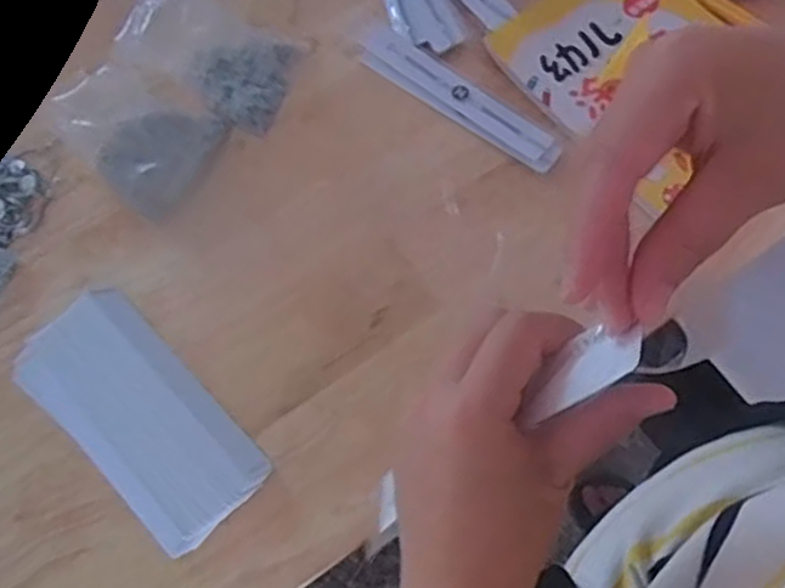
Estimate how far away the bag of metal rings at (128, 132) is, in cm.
64.6
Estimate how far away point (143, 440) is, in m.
0.556
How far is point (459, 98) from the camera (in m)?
0.669
